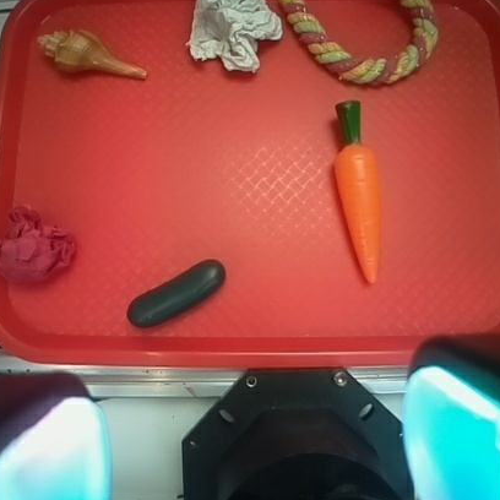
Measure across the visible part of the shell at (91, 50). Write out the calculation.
Actual size ≈ 2.6 cm
Opposite edges: (90, 70), (93, 35)
Size in pixels = √((93 - 90)² + (70 - 35)²) = 35 px
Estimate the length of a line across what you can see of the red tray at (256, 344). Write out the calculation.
Actual size ≈ 24.5 cm
Opposite edges: (261, 367), (267, 46)
Size in pixels = √((267 - 261)² + (367 - 46)²) = 321 px
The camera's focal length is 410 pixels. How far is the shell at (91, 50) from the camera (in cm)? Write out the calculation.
Depth = focal length × actual size / size in pixels = 410 × 2.6 / 35 = 30.5 cm
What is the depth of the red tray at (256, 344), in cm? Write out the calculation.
Depth = focal length × actual size / size in pixels = 410 × 24.5 / 321 = 31.3 cm
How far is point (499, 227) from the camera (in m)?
0.30
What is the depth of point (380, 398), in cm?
28.4
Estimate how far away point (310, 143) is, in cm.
31.0
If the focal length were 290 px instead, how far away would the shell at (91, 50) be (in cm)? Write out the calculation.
Depth = focal length × actual size / size in pixels = 290 × 2.6 / 35 = 21.5 cm
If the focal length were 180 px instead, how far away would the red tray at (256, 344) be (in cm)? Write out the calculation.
Depth = focal length × actual size / size in pixels = 180 × 24.5 / 321 = 13.7 cm
